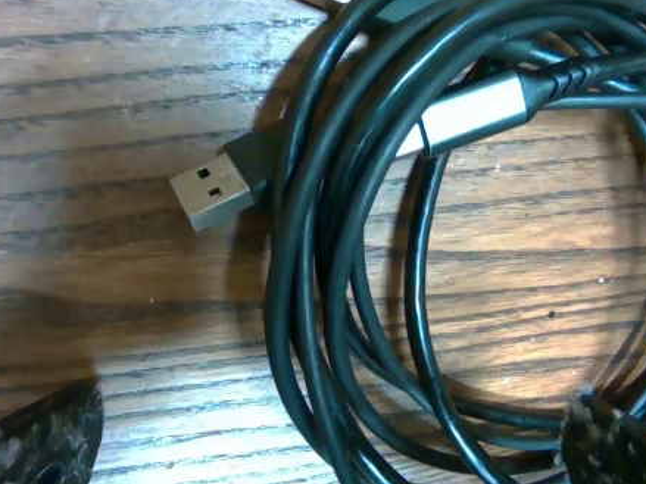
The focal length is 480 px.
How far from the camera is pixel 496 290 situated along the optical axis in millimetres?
119

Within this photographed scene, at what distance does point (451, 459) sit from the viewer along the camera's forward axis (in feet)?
0.387

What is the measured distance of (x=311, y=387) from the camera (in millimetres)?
94

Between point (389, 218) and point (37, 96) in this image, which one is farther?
point (389, 218)

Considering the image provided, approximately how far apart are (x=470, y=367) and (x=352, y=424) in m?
0.036

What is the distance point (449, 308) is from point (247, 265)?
0.050 metres

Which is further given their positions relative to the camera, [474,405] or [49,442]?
[474,405]

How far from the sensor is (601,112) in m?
0.119

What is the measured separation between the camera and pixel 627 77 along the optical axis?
0.099 m

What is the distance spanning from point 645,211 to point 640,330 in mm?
35

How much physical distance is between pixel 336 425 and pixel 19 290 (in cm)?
6.7

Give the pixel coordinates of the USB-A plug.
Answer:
[217, 186]

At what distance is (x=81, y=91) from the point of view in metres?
0.089

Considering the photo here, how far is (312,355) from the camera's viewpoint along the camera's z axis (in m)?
0.092

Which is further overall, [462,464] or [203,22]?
[462,464]

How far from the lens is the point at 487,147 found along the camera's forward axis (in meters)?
0.112

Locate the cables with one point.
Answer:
[306, 318]

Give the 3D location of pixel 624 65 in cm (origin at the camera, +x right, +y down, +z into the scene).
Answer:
(5.9, -3.5, 9.1)

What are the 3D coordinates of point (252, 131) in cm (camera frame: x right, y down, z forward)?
(-1.4, -2.2, 9.8)
